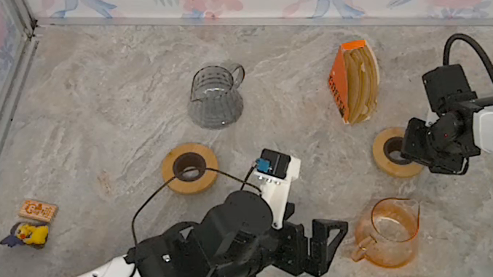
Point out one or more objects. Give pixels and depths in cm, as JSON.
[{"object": "orange coffee filter packet", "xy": [355, 75], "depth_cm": 104.8}, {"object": "clear grey glass pitcher", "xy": [215, 101], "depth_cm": 100.8}]
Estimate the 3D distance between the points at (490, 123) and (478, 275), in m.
0.313
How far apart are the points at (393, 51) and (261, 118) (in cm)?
34.8
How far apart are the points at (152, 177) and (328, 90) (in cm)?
39.6
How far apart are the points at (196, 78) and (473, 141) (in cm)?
51.2
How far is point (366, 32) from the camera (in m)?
1.237
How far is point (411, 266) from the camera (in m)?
0.891
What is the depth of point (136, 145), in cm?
103.6
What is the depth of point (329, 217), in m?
0.948
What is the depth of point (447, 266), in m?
0.891
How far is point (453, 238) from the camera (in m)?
0.928
